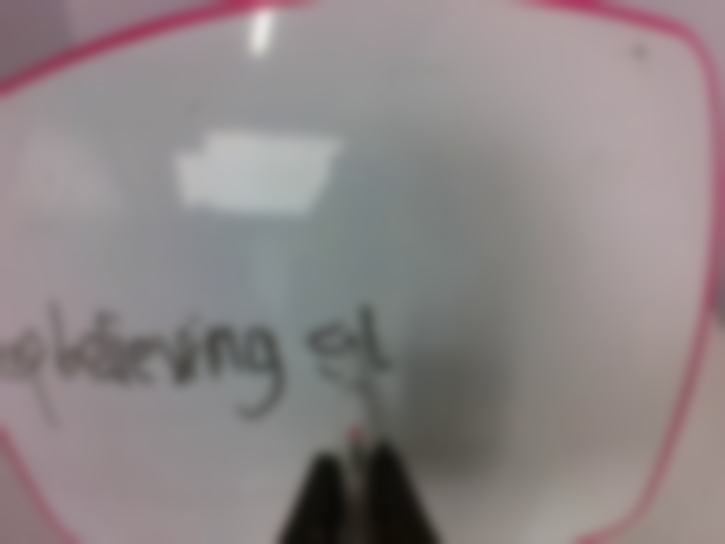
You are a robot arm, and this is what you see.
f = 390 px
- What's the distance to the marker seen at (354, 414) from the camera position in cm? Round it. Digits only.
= 11
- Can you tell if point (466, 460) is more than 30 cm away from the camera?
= Nope
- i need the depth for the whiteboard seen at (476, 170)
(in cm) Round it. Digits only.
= 14
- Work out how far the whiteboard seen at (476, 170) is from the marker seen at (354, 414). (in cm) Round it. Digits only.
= 10
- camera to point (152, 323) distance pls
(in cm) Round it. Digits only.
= 15
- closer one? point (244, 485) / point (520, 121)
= point (520, 121)
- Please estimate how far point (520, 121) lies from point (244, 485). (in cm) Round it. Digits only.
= 21
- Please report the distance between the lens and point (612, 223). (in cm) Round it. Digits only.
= 14
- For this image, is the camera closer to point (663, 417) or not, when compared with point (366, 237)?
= Nope
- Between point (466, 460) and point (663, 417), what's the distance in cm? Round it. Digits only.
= 12
